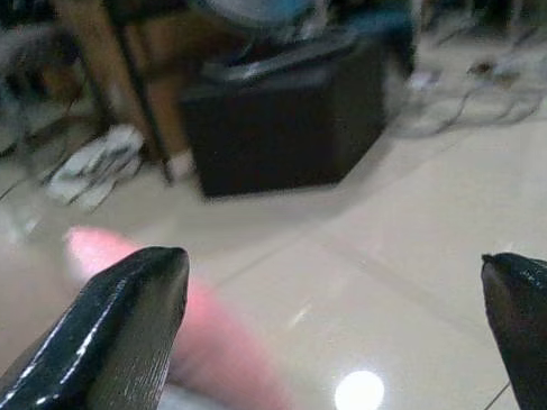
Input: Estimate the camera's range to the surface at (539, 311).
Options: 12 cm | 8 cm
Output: 8 cm
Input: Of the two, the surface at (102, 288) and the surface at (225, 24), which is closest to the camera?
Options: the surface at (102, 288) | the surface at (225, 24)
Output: the surface at (102, 288)
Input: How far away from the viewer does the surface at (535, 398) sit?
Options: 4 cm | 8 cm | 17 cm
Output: 8 cm
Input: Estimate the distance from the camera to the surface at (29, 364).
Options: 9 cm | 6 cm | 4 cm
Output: 6 cm
